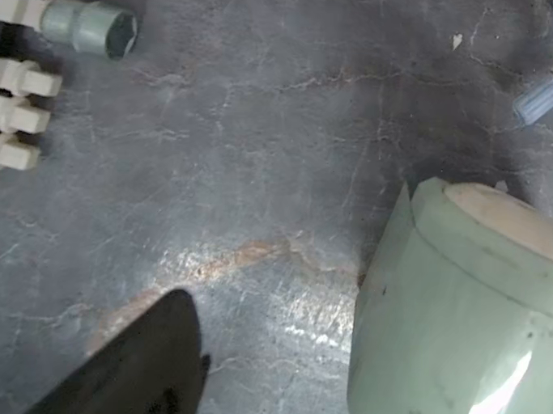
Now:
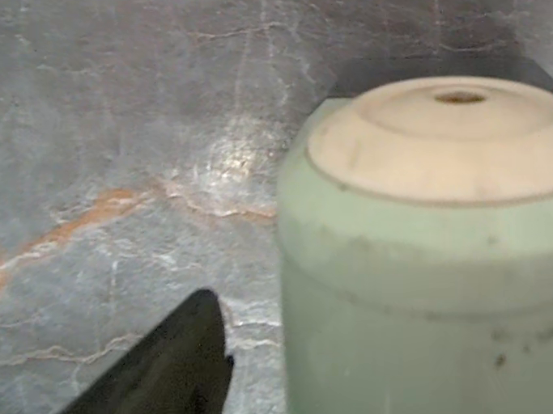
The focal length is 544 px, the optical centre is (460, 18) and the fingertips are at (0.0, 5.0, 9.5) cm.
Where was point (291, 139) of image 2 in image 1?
[384, 218]
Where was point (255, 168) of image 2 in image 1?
[353, 238]
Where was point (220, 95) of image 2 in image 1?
[341, 182]
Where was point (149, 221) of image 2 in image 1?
[273, 268]
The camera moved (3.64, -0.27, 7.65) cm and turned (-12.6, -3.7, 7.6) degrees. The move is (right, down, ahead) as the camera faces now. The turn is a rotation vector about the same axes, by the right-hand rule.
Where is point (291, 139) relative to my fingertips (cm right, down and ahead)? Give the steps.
Same point in image 1: (384, 218)
Lens distortion: small
Without the rotation = (384, 218) rotated by (12.6, 3.7, -7.6) degrees = (441, 95)
Disparity in x = 441 - 291 = 150 px
Pixels from centre = 441 - 460 = -19 px
Depth = (focal length * move right - pixels from centre * move ahead) / disparity = (544 * 3.64 - (-19) * 7.65) / 150 = (1980.16 - (-145.35)) / 150 = 2125.51 / 150 = 14.2 cm
Right of the camera ~ -4.4 cm
Down from the camera ~ 2.9 cm
From the fingertips = (right, down, depth) - fingertips = (-4.4, 2.9, 14.2) - (0.0, 5.0, 9.5) = (-4.4, -2.1, 4.7) cm
Between the fingers? no
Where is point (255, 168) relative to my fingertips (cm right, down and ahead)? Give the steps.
Same point in image 1: (353, 238)
Lens distortion: small
Without the rotation = (353, 238) rotated by (12.6, 3.7, -7.6) degrees = (415, 116)
Disparity in x = 415 - 255 = 160 px
Pixels from centre = 415 - 460 = -45 px
Depth = (focal length * move right - pixels from centre * move ahead) / disparity = (544 * 3.64 - (-45) * 7.65) / 160 = (1980.16 - (-344.25)) / 160 = 2324.41 / 160 = 14.5 cm
Right of the camera ~ -5.5 cm
Down from the camera ~ 3.8 cm
From the fingertips = (right, down, depth) - fingertips = (-5.5, 3.8, 14.5) - (0.0, 5.0, 9.5) = (-5.5, -1.2, 5.0) cm
Between the fingers? no
